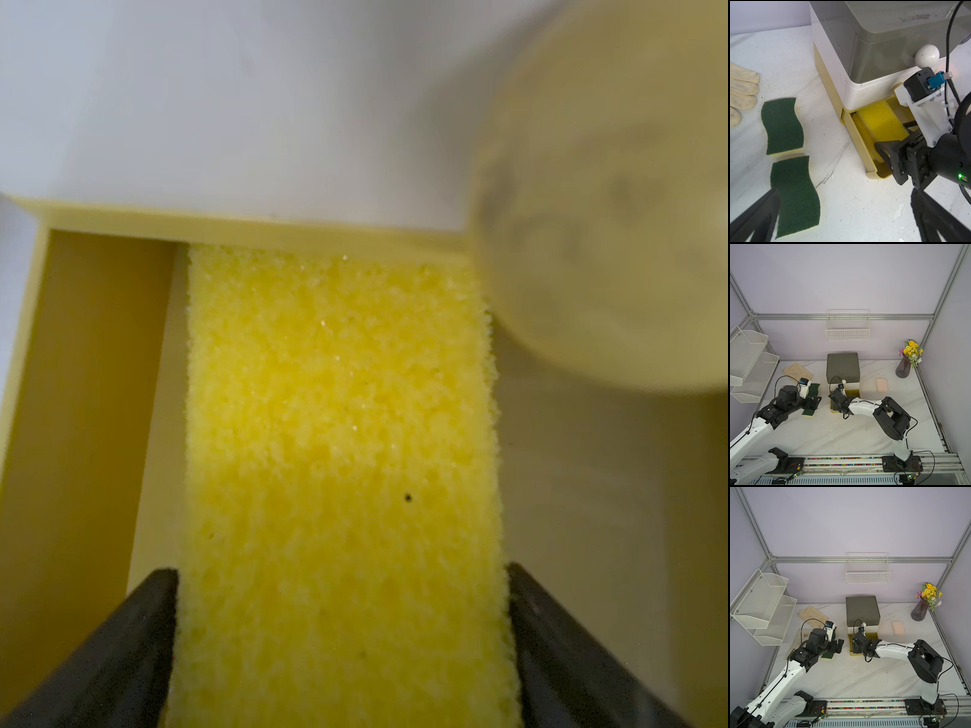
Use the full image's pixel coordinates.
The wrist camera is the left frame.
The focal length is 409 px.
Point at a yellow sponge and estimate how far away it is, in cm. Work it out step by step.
Pixel: (338, 410)
Endpoints: (186, 486), (497, 486)
Size in pixels = 497 − 186 = 311 px
True size ≈ 6.5 cm
Depth = focal length × true size / size in pixels = 409 × 6.5 / 311 = 8.5 cm
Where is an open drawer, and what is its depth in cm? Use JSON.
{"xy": [84, 378], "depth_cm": 10.0}
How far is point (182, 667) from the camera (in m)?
0.081
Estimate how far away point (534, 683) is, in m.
0.078
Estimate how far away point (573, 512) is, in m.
0.122
